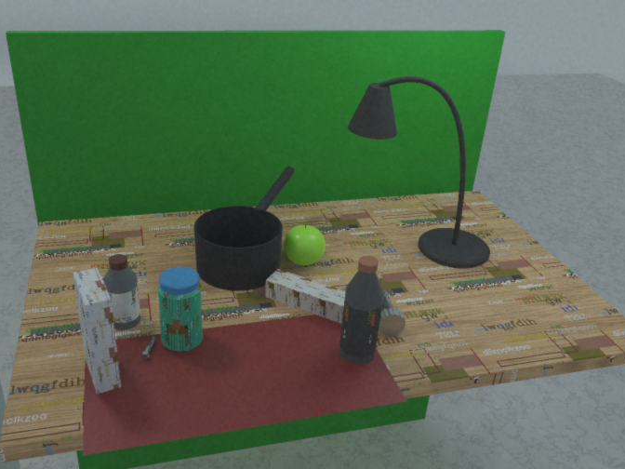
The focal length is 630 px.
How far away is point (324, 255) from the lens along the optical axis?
1.32 m

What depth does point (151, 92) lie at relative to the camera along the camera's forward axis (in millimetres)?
1338

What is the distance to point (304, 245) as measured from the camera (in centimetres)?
123.3

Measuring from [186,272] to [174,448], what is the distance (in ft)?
3.48

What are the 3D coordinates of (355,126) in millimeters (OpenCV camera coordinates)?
(84, -212, 1234)

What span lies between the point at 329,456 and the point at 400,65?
118.8cm

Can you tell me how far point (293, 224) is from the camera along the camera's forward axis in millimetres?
1427

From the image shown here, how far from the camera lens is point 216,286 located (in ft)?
3.90

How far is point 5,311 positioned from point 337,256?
1.72m

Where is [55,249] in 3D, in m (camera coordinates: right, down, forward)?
(-0.523, 0.031, 1.269)

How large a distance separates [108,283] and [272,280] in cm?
29.3

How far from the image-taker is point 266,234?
129.0cm

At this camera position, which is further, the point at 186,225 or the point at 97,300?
the point at 186,225

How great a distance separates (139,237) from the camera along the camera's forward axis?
133.2 cm

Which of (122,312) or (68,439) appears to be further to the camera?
(122,312)

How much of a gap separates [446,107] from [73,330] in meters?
1.01

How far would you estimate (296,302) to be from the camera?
1145 millimetres

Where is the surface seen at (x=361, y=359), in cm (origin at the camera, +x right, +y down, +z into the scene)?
(7.9, 20.2, 102.2)

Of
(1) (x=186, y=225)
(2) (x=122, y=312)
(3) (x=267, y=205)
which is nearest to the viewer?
(2) (x=122, y=312)

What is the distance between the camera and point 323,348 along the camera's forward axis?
1056 mm

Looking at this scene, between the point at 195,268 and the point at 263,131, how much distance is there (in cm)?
38.9

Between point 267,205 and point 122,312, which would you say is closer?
point 122,312

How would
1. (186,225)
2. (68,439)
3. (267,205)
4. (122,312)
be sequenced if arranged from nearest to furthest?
(68,439)
(122,312)
(267,205)
(186,225)
